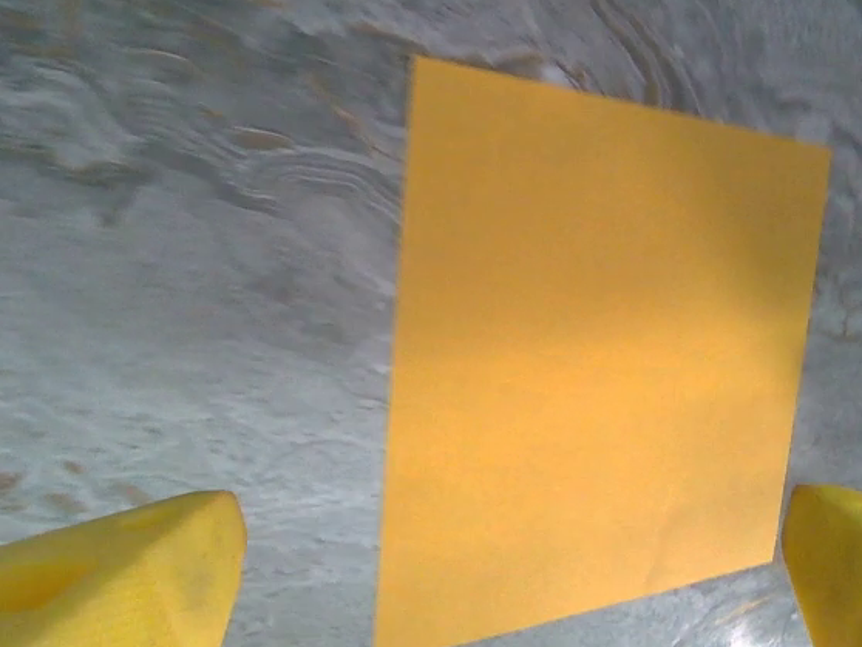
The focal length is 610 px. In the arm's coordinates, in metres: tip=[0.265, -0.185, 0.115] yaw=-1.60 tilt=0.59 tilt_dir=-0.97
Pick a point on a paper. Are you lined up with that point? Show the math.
Paper: at (609, 255)
Spot straight below the gripper: (348, 378)
Offset right in the image: about 0.096 m
Offset up in the image: about 0.035 m
Image right, in the arm's axes = (cos(yaw), sin(yaw)) = (cos(-1.60), sin(-1.60)) = (-0.029, -1.000)
Image up, in the arm's axes = (-sin(yaw), cos(yaw)) = (1.000, -0.029)
Move = offset right * image right + offset up * image up = 0.096 * (-0.029, -1.000) + 0.035 * (1.000, -0.029) = (0.032, -0.097) m
Target = tip + move = (0.265, -0.185) + (0.032, -0.097) = (0.297, -0.282) m
Length of the move = sqrt(0.032^2 + (-0.097)^2) = 0.102 m
Lined up (within 0.02 m)? 0.102 >= 0.02, so no
